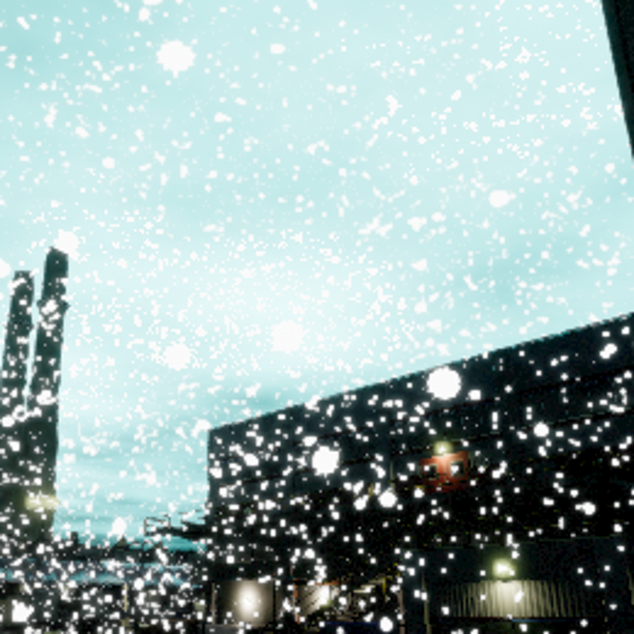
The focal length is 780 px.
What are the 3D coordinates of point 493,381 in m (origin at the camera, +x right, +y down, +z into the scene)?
(8.64, 3.35, 40.43)

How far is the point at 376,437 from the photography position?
4478cm

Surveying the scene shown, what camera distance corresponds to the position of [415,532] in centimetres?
4166

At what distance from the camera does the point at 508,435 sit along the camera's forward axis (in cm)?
3890

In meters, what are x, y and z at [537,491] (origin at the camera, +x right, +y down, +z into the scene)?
(9.48, 7.76, 35.60)

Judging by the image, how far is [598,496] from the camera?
1391 inches

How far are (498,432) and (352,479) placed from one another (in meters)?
9.93

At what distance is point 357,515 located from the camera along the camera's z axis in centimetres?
4446

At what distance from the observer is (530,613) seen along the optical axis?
27702mm

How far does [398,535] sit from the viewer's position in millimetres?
42423

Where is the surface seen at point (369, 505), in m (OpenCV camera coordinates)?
(2.43, 9.66, 40.03)

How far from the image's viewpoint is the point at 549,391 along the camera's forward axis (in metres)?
38.2

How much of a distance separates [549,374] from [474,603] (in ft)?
42.6

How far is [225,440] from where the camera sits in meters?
55.0
